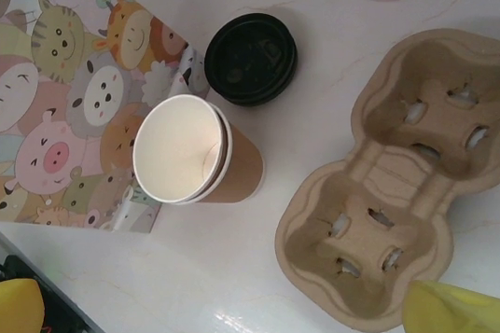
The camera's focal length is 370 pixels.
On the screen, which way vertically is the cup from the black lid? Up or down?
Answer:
down
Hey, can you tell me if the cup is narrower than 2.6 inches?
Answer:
no
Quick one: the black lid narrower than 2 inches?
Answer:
no
